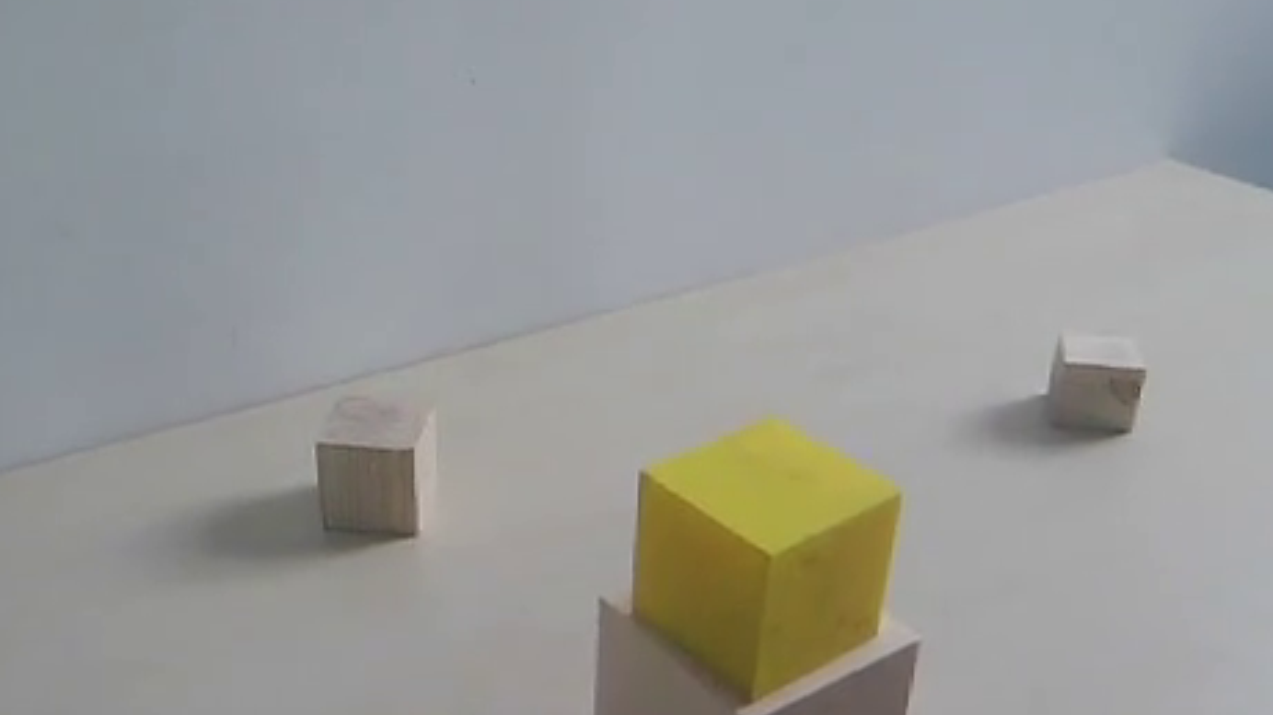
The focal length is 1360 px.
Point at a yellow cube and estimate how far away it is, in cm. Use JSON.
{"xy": [763, 550], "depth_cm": 41.0}
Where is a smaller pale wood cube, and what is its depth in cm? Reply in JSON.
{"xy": [376, 440], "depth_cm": 64.8}
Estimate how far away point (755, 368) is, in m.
0.810
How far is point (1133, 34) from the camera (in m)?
1.011
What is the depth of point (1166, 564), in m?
0.633
